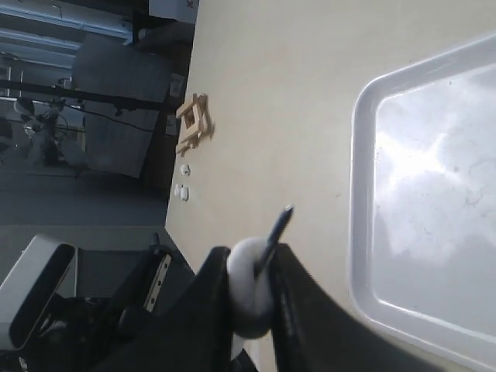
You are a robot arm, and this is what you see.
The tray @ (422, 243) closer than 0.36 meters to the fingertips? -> yep
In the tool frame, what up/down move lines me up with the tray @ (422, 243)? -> 0.068 meters down
